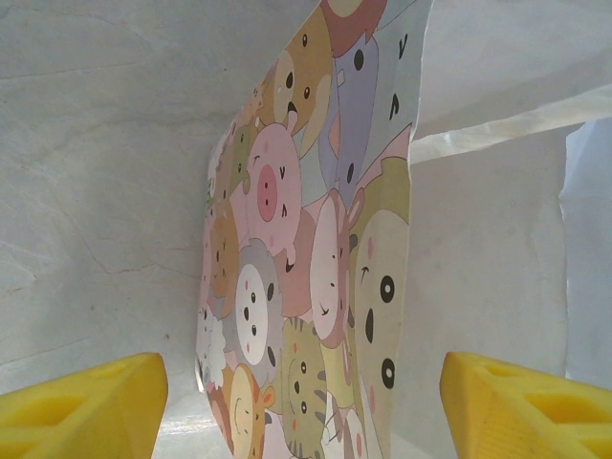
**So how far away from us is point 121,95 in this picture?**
The z-distance from the camera to point 121,95 is 30.0 cm.

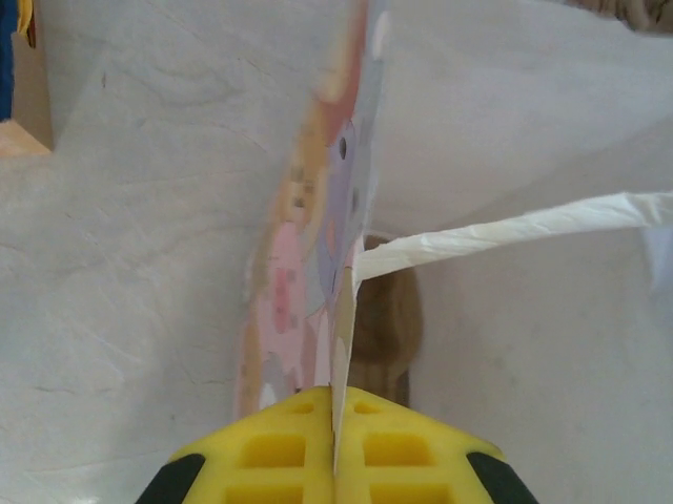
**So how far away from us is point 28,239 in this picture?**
The z-distance from the camera to point 28,239 is 29.4 cm.

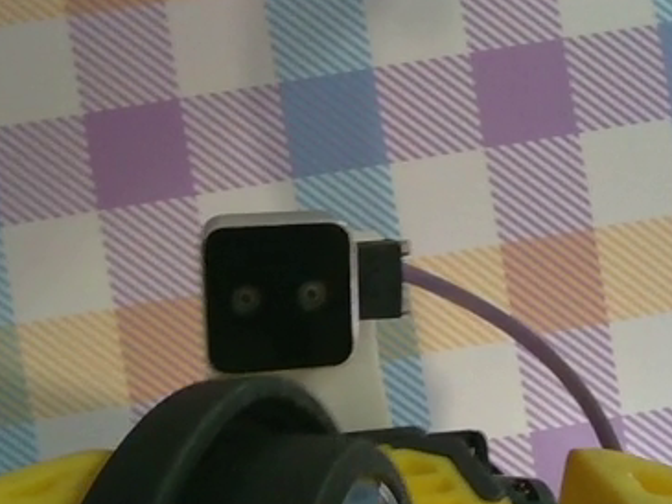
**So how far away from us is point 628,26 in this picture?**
The z-distance from the camera to point 628,26 is 65.1 cm.

